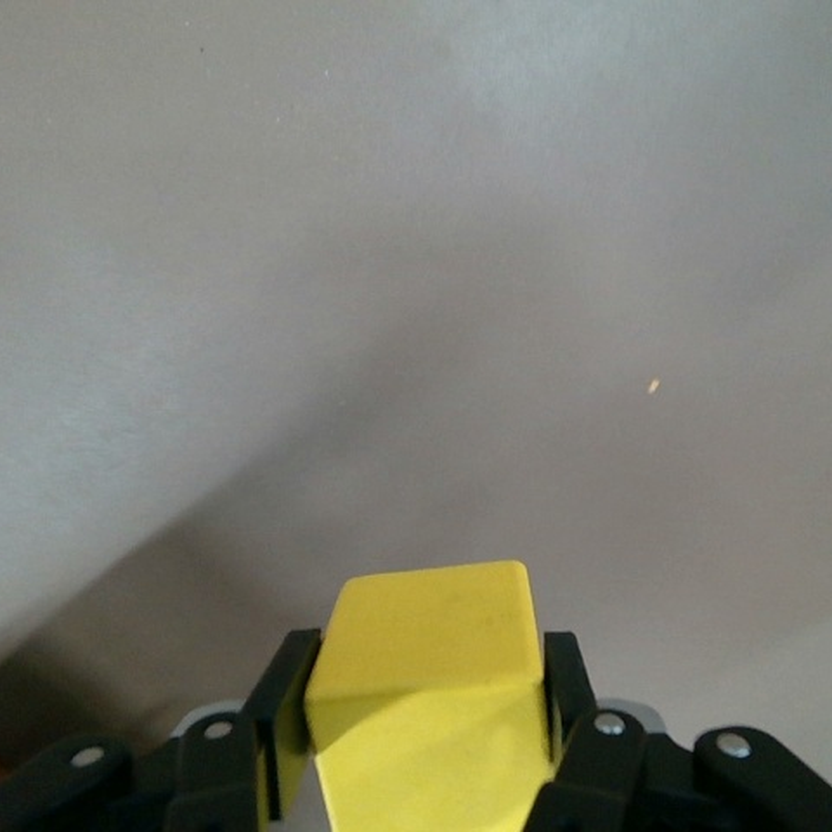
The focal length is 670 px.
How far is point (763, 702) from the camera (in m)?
0.448
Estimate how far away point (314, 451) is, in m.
0.377
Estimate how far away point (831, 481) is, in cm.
38.9
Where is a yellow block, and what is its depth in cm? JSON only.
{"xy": [430, 694], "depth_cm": 13.6}
